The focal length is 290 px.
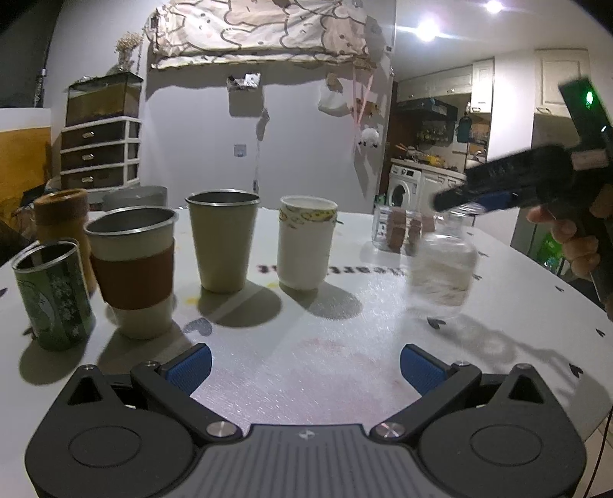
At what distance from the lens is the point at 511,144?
138.1cm

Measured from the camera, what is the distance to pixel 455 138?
2.47m

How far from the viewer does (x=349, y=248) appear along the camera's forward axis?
18.64 inches

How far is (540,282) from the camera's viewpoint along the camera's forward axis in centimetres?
44.4

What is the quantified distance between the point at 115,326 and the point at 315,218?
22.2 centimetres

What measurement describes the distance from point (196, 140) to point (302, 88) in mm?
502

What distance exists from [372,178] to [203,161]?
2.526 feet

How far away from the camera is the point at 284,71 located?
3.174ft

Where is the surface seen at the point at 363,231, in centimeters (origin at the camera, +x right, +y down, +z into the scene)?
(11.6, -9.9, 57.7)

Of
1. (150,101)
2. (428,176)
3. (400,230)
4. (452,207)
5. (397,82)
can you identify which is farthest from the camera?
(397,82)

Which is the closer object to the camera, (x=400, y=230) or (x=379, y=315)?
(x=379, y=315)

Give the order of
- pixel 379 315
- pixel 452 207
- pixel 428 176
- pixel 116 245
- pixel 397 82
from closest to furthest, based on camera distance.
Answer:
pixel 116 245, pixel 452 207, pixel 379 315, pixel 428 176, pixel 397 82

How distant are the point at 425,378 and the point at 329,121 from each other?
4.039 ft

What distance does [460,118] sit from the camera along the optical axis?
2.33m

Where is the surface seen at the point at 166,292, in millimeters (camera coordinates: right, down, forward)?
(-115, 11, 216)

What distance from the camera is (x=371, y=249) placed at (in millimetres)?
485

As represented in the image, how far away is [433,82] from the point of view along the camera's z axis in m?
2.13

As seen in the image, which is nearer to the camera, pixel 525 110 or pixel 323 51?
pixel 323 51

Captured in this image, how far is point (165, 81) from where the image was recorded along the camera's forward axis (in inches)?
34.69

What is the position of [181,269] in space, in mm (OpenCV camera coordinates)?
(-161, -14, 345)

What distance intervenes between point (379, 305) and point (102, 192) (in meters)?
1.00

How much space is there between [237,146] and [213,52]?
1.456ft

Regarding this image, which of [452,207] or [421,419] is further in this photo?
[452,207]
